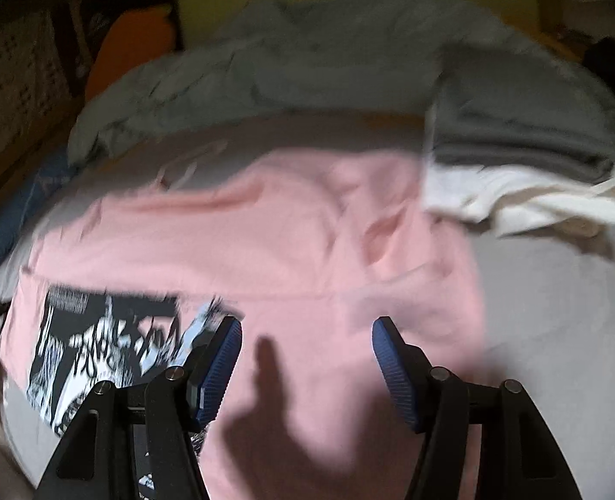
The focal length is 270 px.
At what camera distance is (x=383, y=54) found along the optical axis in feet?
1.190

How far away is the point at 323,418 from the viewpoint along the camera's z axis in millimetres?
106

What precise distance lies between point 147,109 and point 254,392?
0.706m

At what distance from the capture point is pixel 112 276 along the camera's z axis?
7.93 inches

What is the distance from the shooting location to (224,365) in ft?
0.296

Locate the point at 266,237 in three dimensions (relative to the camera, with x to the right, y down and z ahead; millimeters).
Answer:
(-31, -9, 195)

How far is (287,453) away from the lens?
97 millimetres

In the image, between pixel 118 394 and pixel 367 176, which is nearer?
pixel 118 394

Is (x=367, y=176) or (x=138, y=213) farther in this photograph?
(x=138, y=213)

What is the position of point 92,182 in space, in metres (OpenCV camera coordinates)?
(-0.460, -0.146, 0.416)

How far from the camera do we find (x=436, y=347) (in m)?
0.121

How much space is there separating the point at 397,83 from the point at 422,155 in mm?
170

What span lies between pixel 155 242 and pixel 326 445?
0.726 feet

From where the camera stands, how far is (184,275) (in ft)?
0.612

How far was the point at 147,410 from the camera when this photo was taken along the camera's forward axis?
0.053 meters

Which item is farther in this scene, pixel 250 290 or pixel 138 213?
pixel 138 213

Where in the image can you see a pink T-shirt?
(307, 237)

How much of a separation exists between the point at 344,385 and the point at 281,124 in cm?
37.9
